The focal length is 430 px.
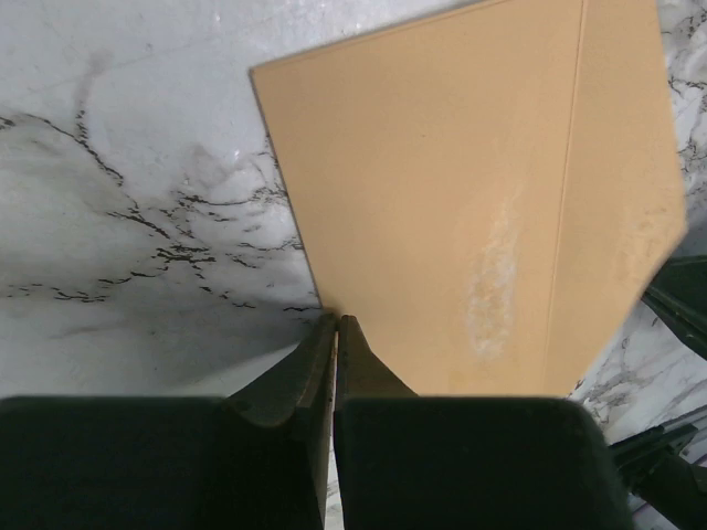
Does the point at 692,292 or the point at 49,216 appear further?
the point at 692,292

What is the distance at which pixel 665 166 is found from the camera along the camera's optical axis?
21.5cm

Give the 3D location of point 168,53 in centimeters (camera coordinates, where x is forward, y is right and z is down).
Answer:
(9.3, -4.1, -4.7)

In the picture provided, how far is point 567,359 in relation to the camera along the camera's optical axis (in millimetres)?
257

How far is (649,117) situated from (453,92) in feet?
0.38

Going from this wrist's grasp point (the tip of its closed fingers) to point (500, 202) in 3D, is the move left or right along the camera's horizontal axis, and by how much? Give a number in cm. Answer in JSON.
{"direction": "right", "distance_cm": 6.2}

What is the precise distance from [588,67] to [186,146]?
0.14m

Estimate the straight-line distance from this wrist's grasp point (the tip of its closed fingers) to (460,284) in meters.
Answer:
0.06

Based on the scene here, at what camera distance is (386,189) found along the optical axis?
0.14 m

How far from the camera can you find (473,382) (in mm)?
214

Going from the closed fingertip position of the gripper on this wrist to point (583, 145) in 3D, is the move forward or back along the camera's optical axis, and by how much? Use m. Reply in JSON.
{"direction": "forward", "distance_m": 0.026}

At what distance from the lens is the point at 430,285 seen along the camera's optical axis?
166 mm

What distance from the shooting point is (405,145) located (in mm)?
133

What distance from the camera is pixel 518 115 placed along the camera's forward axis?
0.491ft

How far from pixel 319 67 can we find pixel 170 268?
65 millimetres

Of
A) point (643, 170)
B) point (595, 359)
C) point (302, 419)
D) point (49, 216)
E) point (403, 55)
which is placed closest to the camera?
point (302, 419)

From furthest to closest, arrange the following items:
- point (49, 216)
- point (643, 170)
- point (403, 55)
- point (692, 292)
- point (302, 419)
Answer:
1. point (692, 292)
2. point (643, 170)
3. point (403, 55)
4. point (49, 216)
5. point (302, 419)

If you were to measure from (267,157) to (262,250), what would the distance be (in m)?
0.03

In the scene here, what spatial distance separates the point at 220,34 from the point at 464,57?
72mm

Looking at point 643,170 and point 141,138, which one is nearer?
point 141,138

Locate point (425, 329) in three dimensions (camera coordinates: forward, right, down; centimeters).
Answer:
(17.7, 2.8, 2.4)

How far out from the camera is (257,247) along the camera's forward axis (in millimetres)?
125

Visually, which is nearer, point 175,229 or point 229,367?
point 175,229

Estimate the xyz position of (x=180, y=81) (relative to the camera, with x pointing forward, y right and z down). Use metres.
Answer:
(0.096, -0.040, -0.042)

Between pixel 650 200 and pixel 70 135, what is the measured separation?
0.25 m

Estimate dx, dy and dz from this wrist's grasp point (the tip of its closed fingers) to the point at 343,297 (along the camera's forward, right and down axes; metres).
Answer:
(-0.001, 0.002, -0.010)

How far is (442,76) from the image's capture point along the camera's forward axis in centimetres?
12.9
